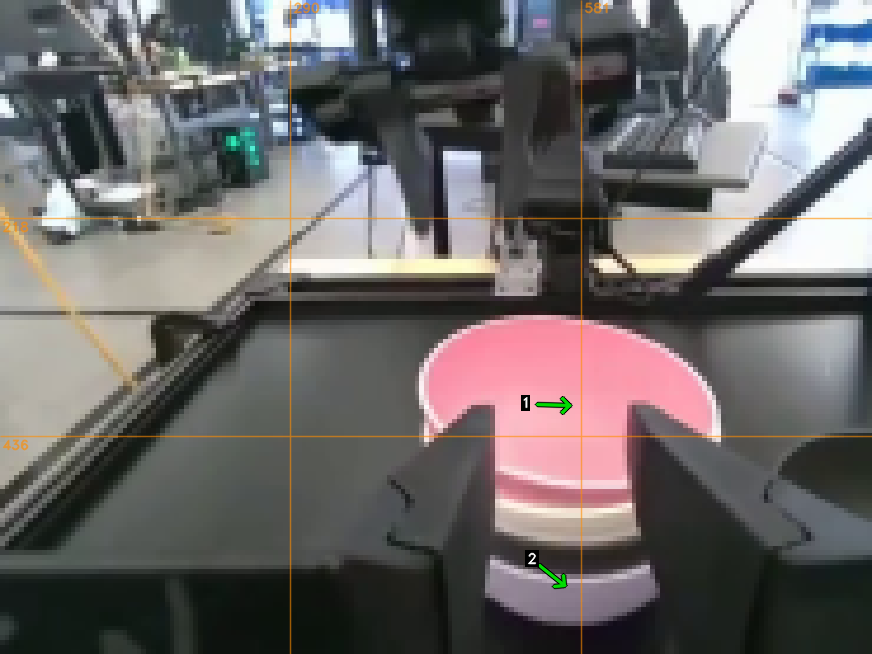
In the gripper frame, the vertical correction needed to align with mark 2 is 138 millimetres down.
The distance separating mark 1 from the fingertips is 257 millimetres.
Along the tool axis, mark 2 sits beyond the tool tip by 108 millimetres.
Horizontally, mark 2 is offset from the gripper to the right.
